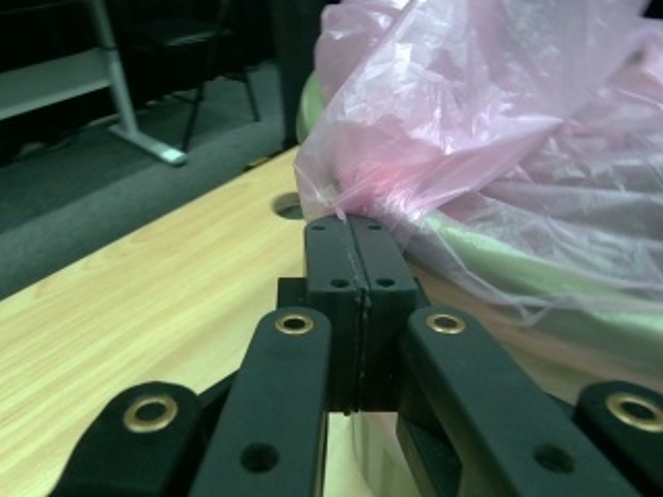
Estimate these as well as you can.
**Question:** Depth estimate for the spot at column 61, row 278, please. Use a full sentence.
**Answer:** Looking through the camera, the spot at column 61, row 278 is about 359 mm away.

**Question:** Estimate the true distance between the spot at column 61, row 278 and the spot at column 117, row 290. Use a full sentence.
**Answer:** The spot at column 61, row 278 and the spot at column 117, row 290 are 53 mm apart.

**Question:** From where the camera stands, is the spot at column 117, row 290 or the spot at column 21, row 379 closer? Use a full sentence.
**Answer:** Of the spot at column 117, row 290 and the spot at column 21, row 379, the shallower in depth is the spot at column 21, row 379.

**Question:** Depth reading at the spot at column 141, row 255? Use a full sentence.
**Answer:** The depth of the spot at column 141, row 255 is 385 mm.

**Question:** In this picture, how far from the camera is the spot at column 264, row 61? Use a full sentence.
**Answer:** The camera depth at the spot at column 264, row 61 is 2647 mm.

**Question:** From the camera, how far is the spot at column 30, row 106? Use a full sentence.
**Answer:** The estimated depth of the spot at column 30, row 106 from the camera is 1599 mm.

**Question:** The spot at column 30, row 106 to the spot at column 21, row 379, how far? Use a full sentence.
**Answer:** Measured point to point, the spot at column 30, row 106 and the spot at column 21, row 379 are 1717 mm apart.

